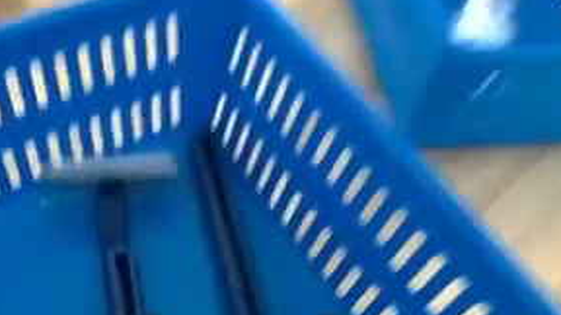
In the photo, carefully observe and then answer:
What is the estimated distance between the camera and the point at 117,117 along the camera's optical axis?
0.197 meters

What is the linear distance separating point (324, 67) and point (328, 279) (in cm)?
6.1

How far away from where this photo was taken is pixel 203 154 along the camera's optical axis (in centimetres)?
20.5

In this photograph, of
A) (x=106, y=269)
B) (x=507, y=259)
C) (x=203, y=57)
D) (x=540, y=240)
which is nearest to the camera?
(x=507, y=259)

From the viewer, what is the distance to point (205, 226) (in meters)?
0.195

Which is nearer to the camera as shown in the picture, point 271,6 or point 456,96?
point 271,6

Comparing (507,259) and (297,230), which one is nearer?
(507,259)

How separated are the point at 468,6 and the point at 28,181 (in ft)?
0.552

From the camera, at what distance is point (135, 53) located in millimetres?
186

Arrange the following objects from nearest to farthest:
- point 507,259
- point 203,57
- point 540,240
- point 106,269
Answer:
1. point 507,259
2. point 106,269
3. point 203,57
4. point 540,240

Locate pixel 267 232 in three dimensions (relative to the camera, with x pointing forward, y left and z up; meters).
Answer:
(0.198, 0.004, -0.024)

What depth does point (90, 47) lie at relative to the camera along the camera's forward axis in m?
0.175

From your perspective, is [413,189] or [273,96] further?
[273,96]

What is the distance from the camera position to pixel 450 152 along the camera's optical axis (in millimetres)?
236

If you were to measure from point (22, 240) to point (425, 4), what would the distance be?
13.5cm

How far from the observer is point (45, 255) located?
17.6 cm

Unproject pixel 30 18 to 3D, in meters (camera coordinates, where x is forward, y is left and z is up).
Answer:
(0.163, 0.066, 0.037)

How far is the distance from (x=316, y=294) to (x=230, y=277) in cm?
2.7

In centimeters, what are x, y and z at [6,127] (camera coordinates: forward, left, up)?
(17.4, 7.9, 0.9)

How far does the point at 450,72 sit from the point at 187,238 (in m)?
0.089

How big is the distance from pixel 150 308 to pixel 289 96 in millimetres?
71

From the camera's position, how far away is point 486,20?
0.248 metres

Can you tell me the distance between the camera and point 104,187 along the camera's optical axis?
19.1cm
